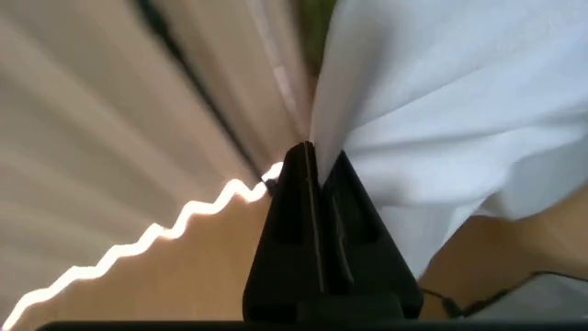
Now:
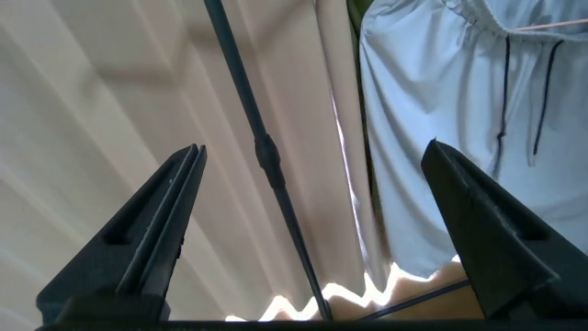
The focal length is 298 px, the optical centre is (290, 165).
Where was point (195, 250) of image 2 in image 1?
[137, 150]
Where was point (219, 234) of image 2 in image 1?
[157, 131]
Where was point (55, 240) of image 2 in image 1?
out of view
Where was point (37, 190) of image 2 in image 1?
out of view
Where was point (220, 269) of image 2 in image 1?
[170, 166]
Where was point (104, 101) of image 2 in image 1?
out of view
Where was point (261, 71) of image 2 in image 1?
out of view
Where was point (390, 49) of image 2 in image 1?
out of view
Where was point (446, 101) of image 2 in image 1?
out of view
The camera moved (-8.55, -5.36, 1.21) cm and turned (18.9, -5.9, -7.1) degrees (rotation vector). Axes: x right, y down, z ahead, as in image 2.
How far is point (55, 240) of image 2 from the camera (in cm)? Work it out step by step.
Same point in image 1: out of view, so can't triangulate
Depth: about 75.2 cm
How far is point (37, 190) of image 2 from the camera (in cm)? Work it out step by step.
Same point in image 1: out of view, so can't triangulate
Depth: about 66.4 cm
